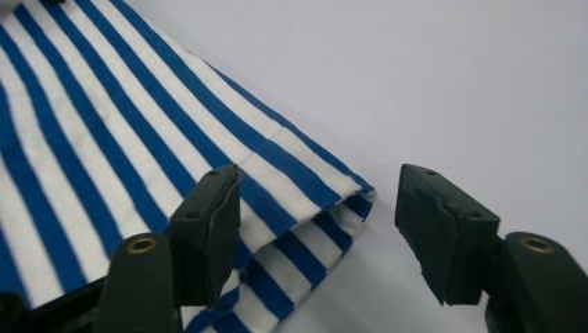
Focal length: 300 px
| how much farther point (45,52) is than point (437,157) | 2.2 in |
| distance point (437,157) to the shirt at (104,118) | 7.1 in |
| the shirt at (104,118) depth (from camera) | 6.6 in |
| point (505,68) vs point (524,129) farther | point (505,68) |
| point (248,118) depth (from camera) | 6.4 in |
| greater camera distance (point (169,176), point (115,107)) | point (115,107) |
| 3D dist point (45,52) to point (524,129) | 11.6 in |
